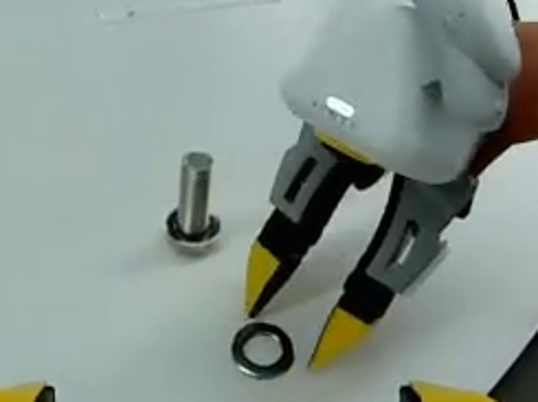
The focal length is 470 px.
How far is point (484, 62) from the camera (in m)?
0.12
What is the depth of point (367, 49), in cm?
13.9
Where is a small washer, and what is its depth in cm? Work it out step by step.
Pixel: (251, 330)
Edges: (233, 350), (293, 350)
Span in the image = 293 - 233 = 60 px
Real span ≈ 3.4 cm
Distance from the camera = focal length × real span / span in the image = 470 × 3.4 / 60 = 26.6 cm
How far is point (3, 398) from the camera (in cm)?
9.2
